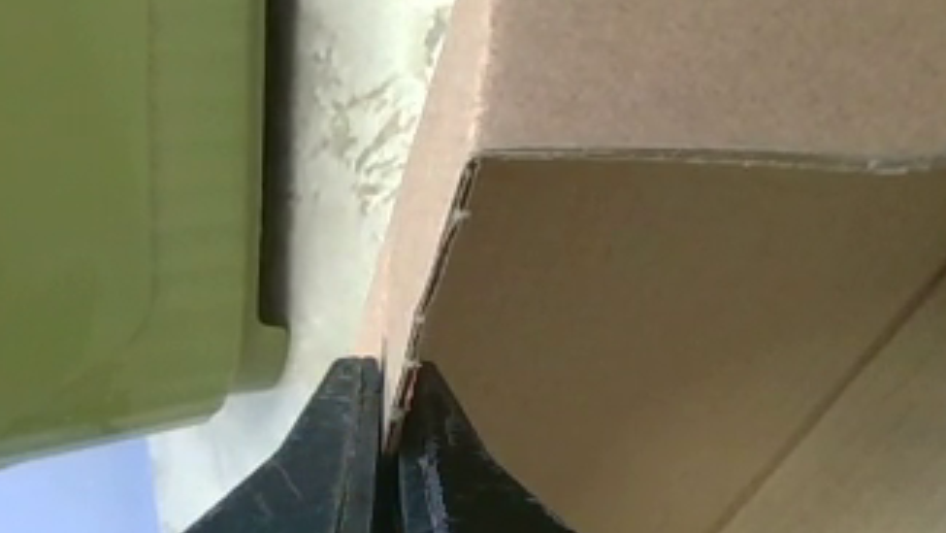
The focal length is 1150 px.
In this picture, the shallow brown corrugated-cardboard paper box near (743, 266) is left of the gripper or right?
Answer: right
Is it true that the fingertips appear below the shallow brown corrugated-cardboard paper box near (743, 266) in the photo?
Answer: yes
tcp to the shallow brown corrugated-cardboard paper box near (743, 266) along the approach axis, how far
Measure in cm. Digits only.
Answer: 2.4
